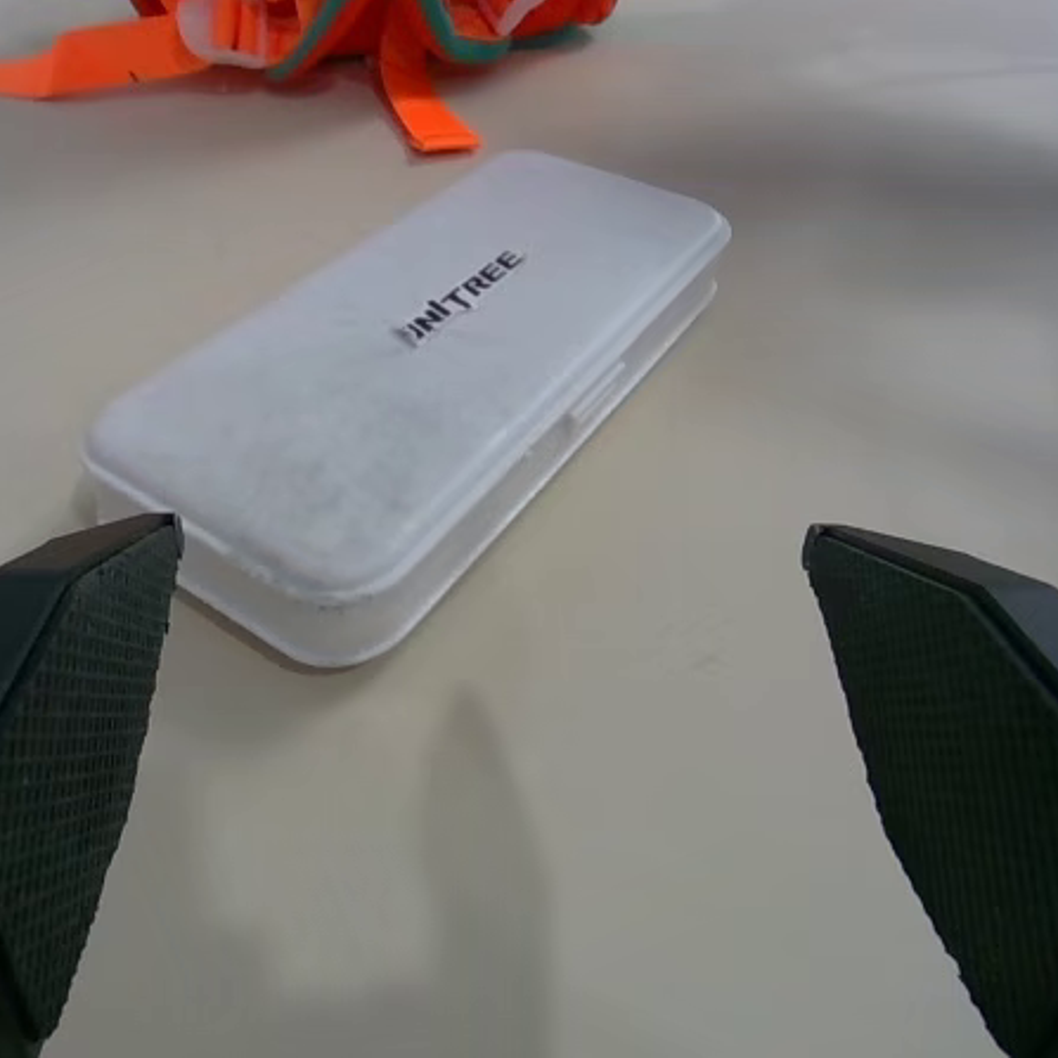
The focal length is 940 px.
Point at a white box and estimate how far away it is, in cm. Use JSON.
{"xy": [344, 448], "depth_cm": 18.4}
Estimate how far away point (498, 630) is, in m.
0.195
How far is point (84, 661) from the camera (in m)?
0.075
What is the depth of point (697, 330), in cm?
26.8
